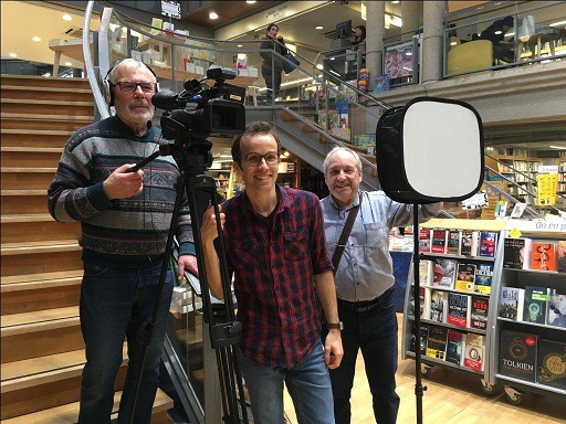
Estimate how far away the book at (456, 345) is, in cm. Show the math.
Edges: (456, 330), (453, 363)
Actual size ≈ 23.2 cm
Apparent size = sqrt((456 - 453)^2 + (363 - 330)^2) = 33 px
Focal length ≈ 460 px
Distance from the camera = focal length * actual size / apparent size = 460 * 23.2 / 33 = 323.4 cm
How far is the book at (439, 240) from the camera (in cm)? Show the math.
Edges: (440, 229), (437, 253)
Actual size ≈ 17.8 cm
Apparent size = sqrt((440 - 437)^2 + (253 - 229)^2) = 24 px
Distance from the camera = focal length * actual size / apparent size = 460 * 17.8 / 24 = 341.2 cm
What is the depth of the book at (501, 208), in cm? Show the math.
Edges: (502, 200), (499, 218)
Actual size ≈ 17.2 cm
Apparent size = sqrt((502 - 499)^2 + (218 - 200)^2) = 18 px
Distance from the camera = focal length * actual size / apparent size = 460 * 17.2 / 18 = 439.6 cm
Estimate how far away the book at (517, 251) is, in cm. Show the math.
Edges: (518, 238), (518, 269)
Actual size ≈ 20.2 cm
Apparent size = 269 - 238 = 31 px
Distance from the camera = focal length * actual size / apparent size = 460 * 20.2 / 31 = 299.7 cm
